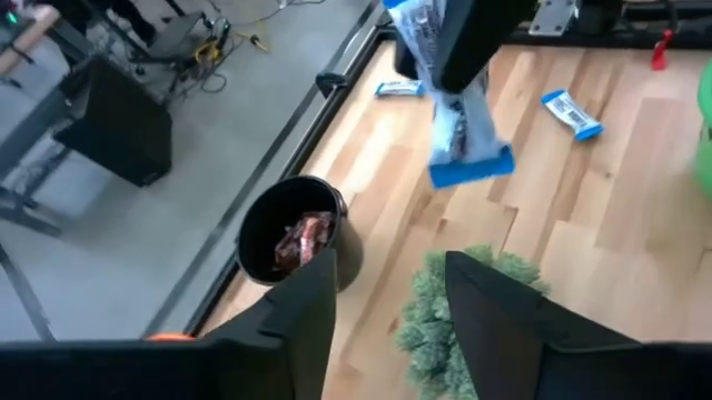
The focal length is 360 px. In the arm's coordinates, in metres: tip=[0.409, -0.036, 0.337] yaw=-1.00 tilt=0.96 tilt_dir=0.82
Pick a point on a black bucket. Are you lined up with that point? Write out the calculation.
Black bucket: at (292, 232)
Where the gripper would land, going straight down: (479, 384)
Gap right in the picture ≈ -0.211 m
Gap up in the picture ≈ 0.190 m
Picture right, in the arm's axes = (cos(yaw), sin(yaw)) = (cos(-1.00), sin(-1.00)) = (0.540, -0.841)
Picture up, in the arm's axes = (-sin(yaw), cos(yaw)) = (0.841, 0.540)
Move = gap right × picture right + gap up × picture up = -0.211 × (0.540, -0.841) + 0.190 × (0.841, 0.540) = (0.046, 0.280) m
Target = tip + move = (0.409, -0.036) + (0.046, 0.280) = (0.455, 0.244) m
Length of the move = √(0.046² + 0.280²) = 0.284 m
Lined up (within 0.02 m)? 0.284 ≥ 0.02, so no
